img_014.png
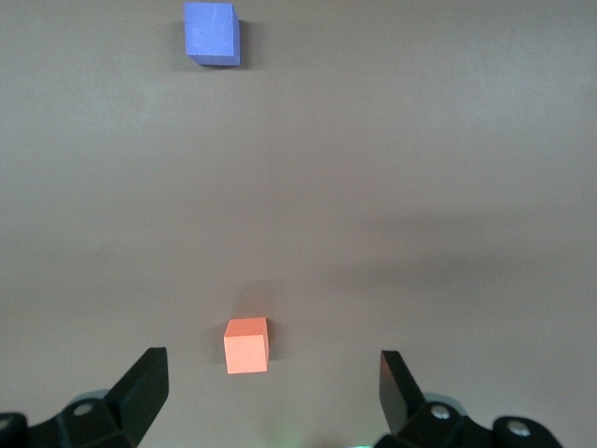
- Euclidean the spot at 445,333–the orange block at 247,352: 334 mm
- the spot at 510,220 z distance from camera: 574 mm
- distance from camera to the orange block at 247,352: 546 mm
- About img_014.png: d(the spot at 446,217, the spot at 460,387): 315 mm
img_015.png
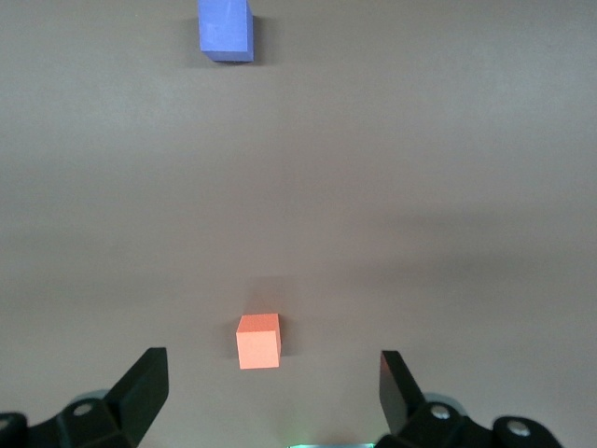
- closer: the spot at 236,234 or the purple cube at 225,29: the purple cube at 225,29
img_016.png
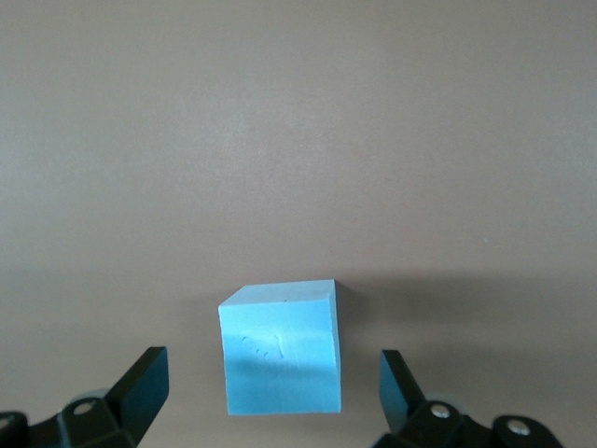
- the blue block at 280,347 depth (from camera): 183 mm
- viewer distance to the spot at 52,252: 260 mm
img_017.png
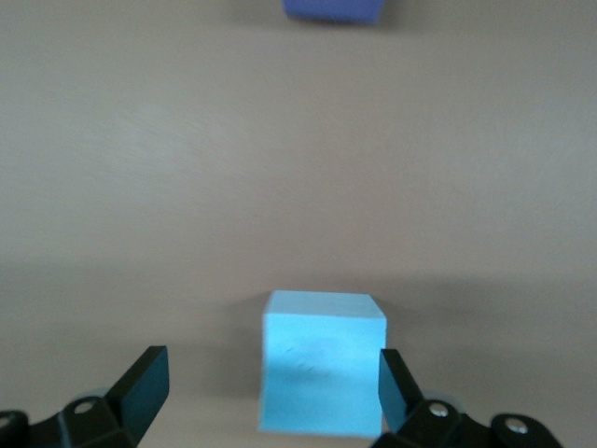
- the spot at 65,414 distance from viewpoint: 102 mm
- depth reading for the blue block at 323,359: 170 mm
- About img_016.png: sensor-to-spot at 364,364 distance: 237 mm
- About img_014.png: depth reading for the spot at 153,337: 596 mm
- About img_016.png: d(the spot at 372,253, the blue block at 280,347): 89 mm
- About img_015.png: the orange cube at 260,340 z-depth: 546 mm
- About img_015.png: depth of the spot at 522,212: 561 mm
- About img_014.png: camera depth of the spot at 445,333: 613 mm
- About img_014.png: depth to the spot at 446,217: 569 mm
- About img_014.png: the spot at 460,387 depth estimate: 639 mm
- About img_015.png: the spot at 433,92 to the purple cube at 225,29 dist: 299 mm
